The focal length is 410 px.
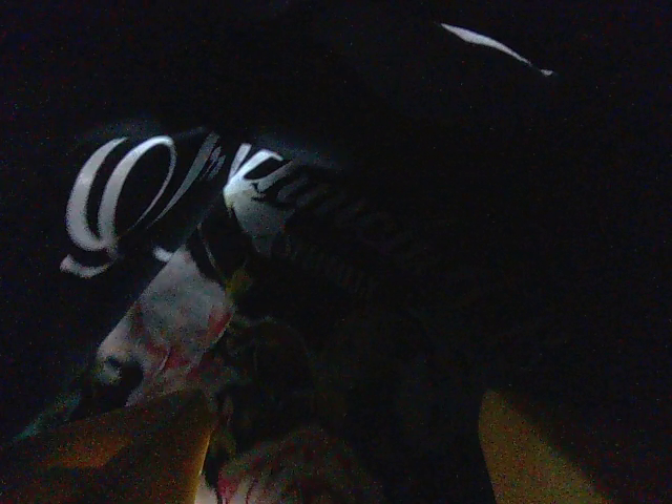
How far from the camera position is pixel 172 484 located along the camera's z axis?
76 millimetres

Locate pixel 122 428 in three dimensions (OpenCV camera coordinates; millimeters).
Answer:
(-38, 31, 72)

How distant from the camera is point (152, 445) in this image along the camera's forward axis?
0.224 feet

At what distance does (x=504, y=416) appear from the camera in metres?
0.080

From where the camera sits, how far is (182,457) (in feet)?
0.262

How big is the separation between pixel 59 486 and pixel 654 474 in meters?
0.086

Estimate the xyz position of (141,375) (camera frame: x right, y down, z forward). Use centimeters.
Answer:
(-6.4, 3.9, 13.4)

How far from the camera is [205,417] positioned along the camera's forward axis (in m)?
0.092

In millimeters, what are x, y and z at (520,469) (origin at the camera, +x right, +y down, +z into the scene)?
(33, 39, 74)

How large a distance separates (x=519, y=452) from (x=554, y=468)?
12mm

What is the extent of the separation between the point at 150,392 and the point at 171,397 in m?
0.057

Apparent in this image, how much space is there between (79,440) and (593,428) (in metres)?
0.090

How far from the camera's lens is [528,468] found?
0.071 metres

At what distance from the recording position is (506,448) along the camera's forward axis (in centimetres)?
8.0

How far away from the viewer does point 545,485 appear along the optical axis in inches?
2.58

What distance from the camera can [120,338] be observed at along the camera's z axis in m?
0.135
